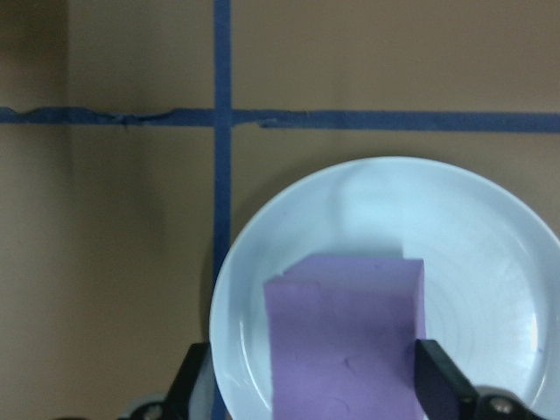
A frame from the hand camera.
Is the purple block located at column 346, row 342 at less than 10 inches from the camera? Yes
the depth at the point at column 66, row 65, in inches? 9.2 inches
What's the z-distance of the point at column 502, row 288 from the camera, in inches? 8.0 inches
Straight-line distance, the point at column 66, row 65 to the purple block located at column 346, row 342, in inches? 8.5 inches
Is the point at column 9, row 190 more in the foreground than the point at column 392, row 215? No
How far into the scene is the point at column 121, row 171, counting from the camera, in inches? 9.2 inches
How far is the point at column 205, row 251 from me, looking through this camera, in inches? 9.1 inches
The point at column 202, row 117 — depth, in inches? 8.8 inches
